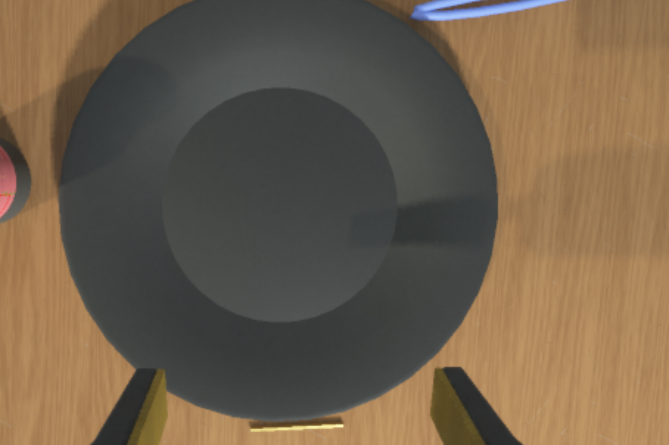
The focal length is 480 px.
Looking through the camera, the driver bit is about 10.2 in away.
The approach depth from the fingertips to the plate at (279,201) is about 4.9 in.
Along where the gripper points, the separation between its tips and the spot at (77,442) is 4.0 in.
In the photo, the spot at (77,442) is found to the left of the gripper.
The along-axis distance from the fingertips to the spot at (18,146) works out to 5.2 in.
